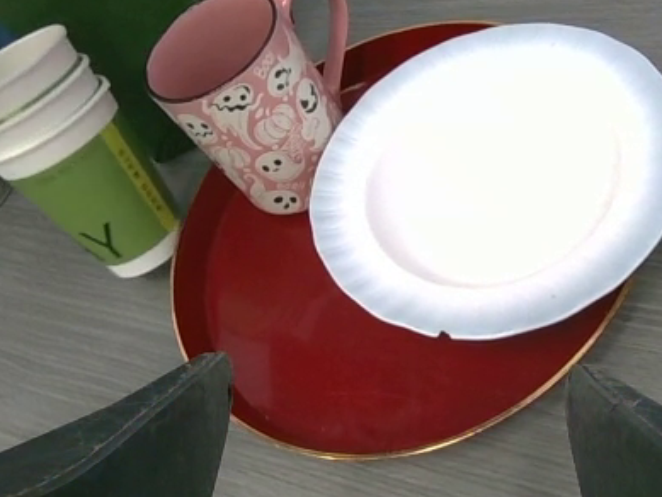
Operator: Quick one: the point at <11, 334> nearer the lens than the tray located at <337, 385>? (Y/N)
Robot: N
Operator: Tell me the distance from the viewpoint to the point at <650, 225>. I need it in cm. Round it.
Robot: 30 cm
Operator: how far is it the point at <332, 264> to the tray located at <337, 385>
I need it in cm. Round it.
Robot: 7 cm
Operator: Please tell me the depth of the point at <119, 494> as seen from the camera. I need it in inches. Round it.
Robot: 4 in
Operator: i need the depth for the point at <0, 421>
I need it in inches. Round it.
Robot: 19 in
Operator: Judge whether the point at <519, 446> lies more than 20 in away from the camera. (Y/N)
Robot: N
